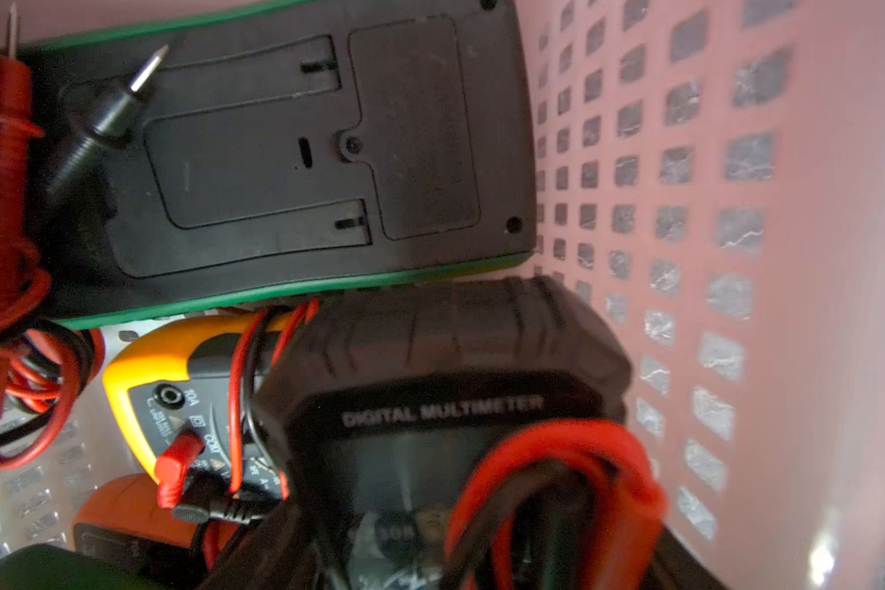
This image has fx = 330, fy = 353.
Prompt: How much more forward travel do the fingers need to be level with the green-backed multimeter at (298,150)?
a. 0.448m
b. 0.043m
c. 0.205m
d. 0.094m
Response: b. 0.043m

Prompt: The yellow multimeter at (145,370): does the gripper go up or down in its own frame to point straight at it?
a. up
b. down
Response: a. up

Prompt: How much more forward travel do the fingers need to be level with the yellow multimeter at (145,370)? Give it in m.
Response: 0.017m

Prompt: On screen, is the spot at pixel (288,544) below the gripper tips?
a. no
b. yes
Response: b. yes

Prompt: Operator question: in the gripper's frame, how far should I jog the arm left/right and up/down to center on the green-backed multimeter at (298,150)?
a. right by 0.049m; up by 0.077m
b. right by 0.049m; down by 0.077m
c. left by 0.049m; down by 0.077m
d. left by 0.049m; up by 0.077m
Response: d. left by 0.049m; up by 0.077m

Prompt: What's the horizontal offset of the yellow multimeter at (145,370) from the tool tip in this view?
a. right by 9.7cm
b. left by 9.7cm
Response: b. left by 9.7cm

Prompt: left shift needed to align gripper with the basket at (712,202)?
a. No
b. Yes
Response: a. No

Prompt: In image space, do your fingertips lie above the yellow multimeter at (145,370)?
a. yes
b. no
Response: b. no

